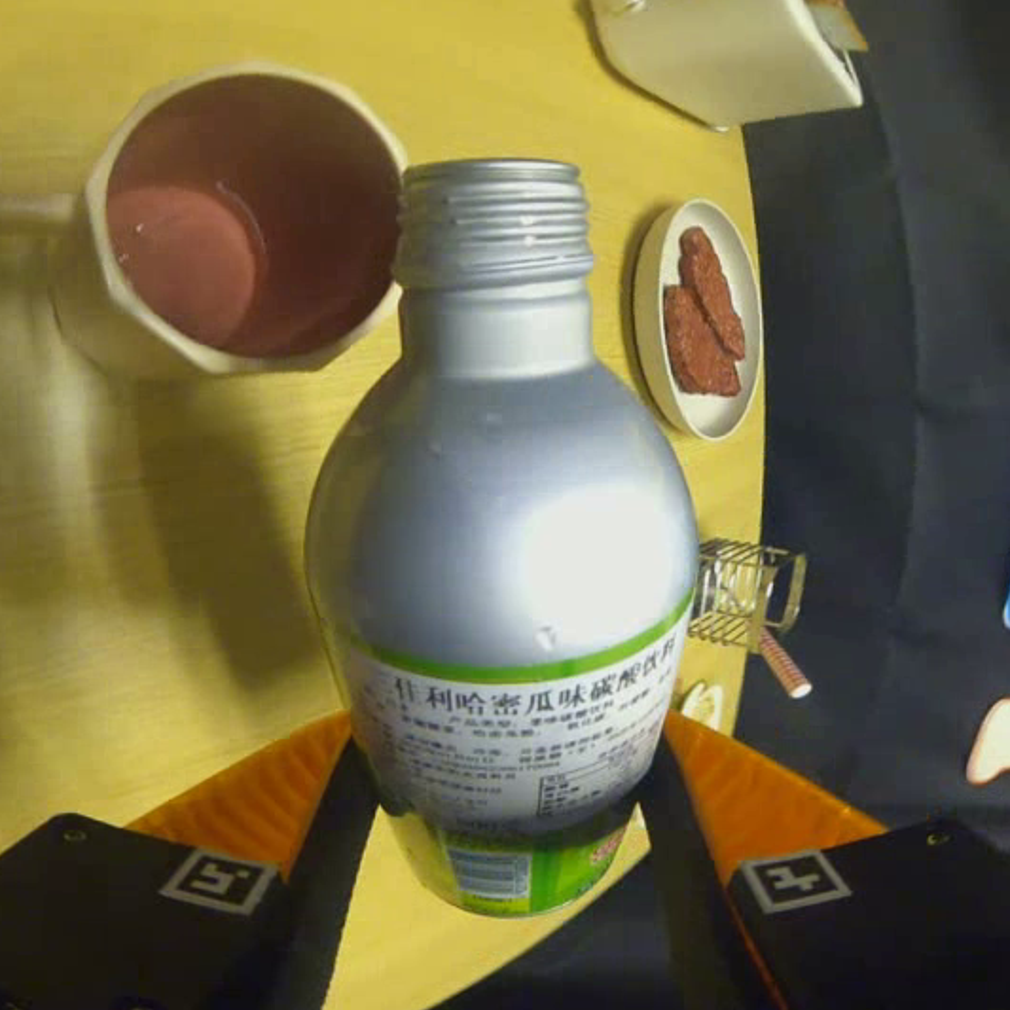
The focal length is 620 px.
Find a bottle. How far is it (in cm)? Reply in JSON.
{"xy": [497, 510], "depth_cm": 7.6}
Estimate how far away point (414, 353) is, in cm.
8.5
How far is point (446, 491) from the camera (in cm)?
7.6
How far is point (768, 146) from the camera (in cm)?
64.2
